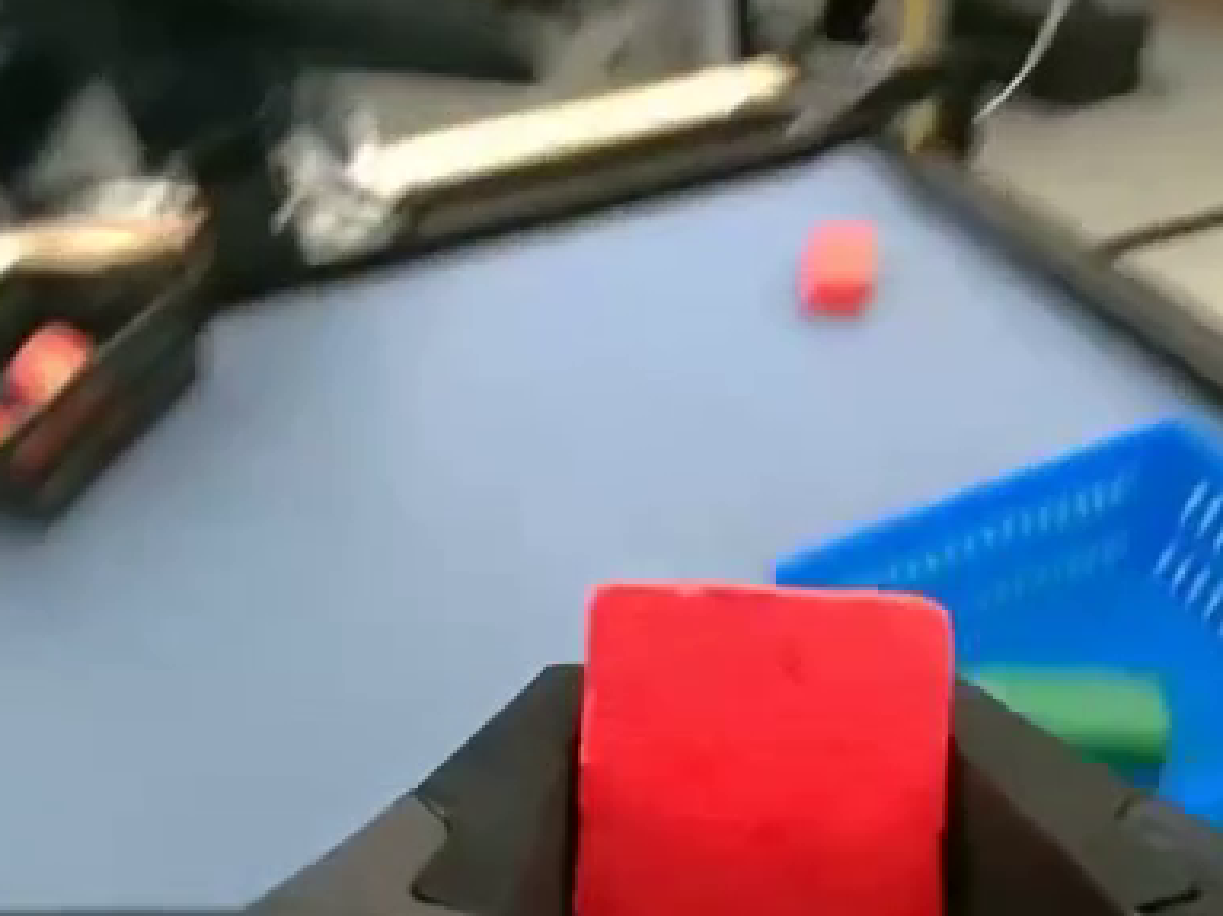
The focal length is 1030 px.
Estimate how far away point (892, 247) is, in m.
0.533
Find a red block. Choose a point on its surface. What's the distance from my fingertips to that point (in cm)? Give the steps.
Where the fingertips would meet: at (728, 700), depth ≈ 10.9 cm
Red block: at (767, 690), depth ≈ 8.2 cm
Forward = object depth - fingertip depth = 8.2 - 10.9 = -2.7 cm
Right of the fingertips ≈ 0.1 cm
Down from the fingertips ≈ -0.5 cm
Distance = √(forward² + right² + down²) = √((-2.7)² + 0.1² + (-0.5)²) = 2.7 cm
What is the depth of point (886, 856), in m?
0.081
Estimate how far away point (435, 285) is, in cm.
55.4
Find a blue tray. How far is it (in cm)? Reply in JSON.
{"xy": [1138, 556], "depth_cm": 34.0}
